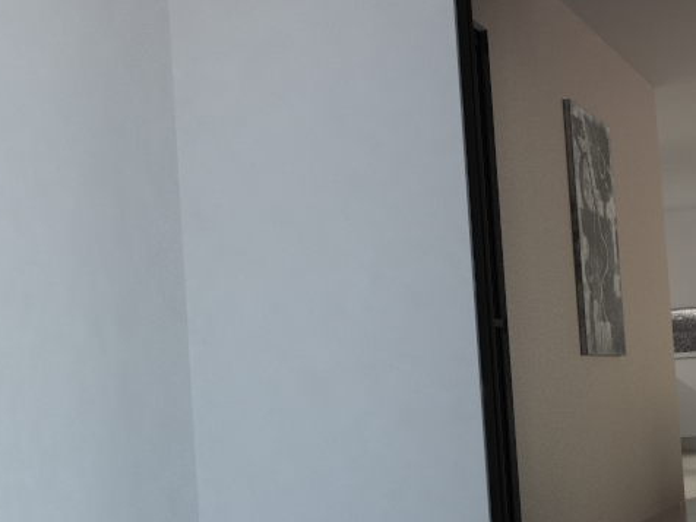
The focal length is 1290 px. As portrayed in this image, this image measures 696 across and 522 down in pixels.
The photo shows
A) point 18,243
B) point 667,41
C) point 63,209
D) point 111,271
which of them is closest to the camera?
point 18,243

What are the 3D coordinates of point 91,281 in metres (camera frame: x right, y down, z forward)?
(-0.57, 0.05, 2.89)

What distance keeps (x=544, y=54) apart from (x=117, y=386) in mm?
3280

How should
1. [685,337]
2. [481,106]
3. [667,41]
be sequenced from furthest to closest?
1. [685,337]
2. [667,41]
3. [481,106]

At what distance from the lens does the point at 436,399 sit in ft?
10.5

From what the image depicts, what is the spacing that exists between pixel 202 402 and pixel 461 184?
88 cm

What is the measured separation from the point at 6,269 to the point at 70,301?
260 mm

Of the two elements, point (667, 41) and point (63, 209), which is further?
point (667, 41)

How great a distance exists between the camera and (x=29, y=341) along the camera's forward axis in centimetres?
260

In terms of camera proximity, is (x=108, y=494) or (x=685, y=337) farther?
(x=685, y=337)

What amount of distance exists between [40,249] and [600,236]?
12.9 feet

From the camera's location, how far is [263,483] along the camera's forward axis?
10.8 feet

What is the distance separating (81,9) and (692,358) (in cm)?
1088

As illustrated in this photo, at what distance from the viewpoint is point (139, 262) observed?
3.14 meters

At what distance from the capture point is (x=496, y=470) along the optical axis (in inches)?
124

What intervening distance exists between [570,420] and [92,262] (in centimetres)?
310

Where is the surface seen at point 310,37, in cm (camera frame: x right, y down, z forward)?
(-9, -57, 336)

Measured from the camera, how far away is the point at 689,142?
970cm

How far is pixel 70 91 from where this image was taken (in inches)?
114

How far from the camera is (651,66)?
7346mm

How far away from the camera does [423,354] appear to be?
3205 mm

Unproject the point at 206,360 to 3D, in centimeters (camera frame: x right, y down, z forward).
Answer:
(-37, 26, 336)

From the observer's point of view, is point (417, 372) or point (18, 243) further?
point (417, 372)
